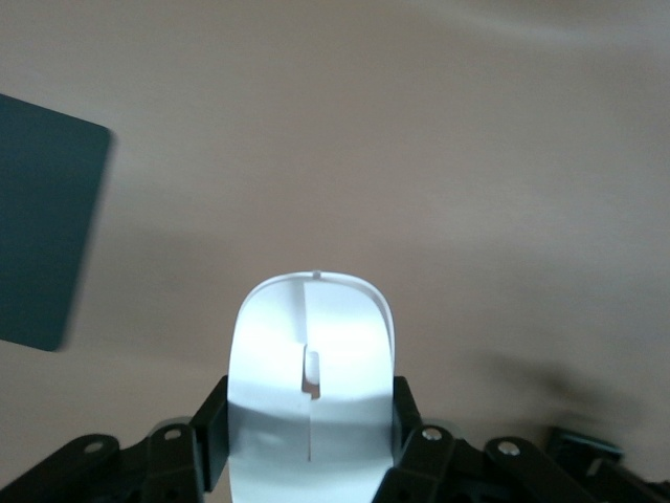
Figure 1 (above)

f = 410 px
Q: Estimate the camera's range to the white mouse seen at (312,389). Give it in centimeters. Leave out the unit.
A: 13.2
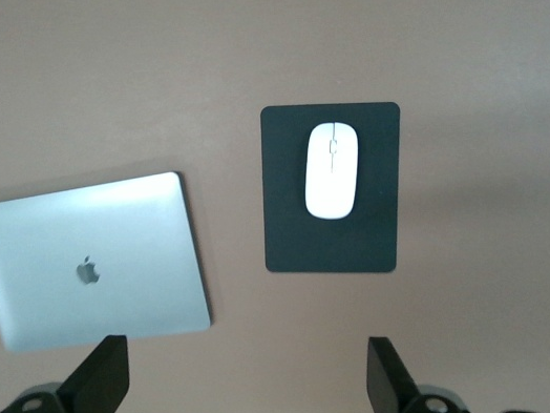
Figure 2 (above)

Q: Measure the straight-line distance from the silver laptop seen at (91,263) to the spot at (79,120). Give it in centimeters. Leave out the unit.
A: 18.5
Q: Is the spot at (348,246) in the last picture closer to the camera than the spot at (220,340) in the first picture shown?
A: Nope.
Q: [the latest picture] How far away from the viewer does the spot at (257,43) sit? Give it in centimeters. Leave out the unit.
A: 47.4
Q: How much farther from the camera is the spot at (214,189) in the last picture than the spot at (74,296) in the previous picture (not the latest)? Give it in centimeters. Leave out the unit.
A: 14.9
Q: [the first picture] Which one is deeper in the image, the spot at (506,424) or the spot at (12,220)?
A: spot at (506,424)
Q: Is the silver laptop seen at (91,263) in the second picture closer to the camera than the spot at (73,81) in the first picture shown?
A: Nope.
